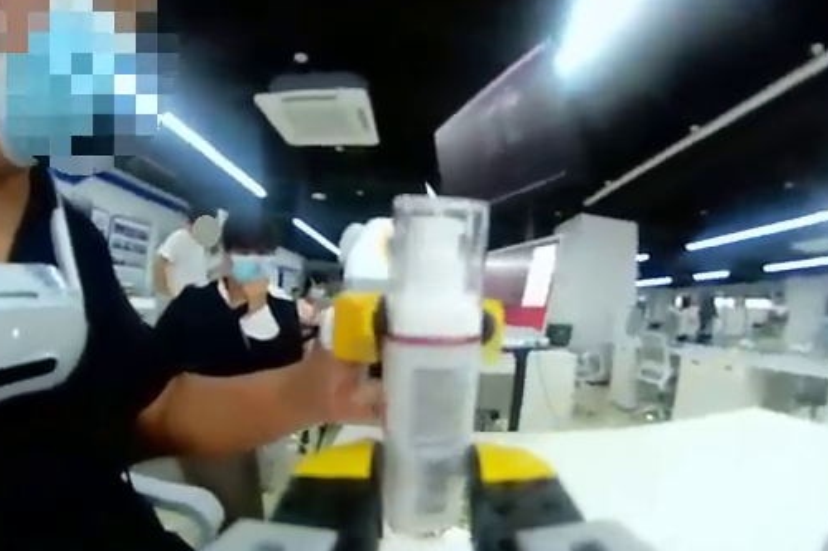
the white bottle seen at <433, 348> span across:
2.9 cm
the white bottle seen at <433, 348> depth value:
9.7 cm
